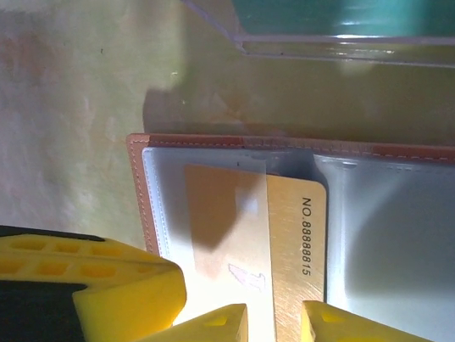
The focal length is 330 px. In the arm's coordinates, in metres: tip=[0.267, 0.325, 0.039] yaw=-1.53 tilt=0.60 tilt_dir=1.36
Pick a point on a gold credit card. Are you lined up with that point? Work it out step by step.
Gold credit card: pixel (296, 239)
Going straight down, the gripper lands at: (304, 288)
Error right in the picture ≈ -0.002 m
Error up in the picture ≈ 0.016 m
Picture right, in the arm's axes = (cos(yaw), sin(yaw)) = (cos(-1.53), sin(-1.53)) = (0.041, -0.999)
Picture up, in the arm's axes = (-sin(yaw), cos(yaw)) = (0.999, 0.041)
Move = error right · picture right + error up · picture up = -0.002 · (0.041, -0.999) + 0.016 · (0.999, 0.041) = (0.016, 0.003) m
Target = tip + move = (0.267, 0.325) + (0.016, 0.003) = (0.283, 0.328) m
Distance to move = √(0.016² + 0.003²) = 0.016 m
Lined up (within 0.02 m)? 0.016 < 0.02, so yes
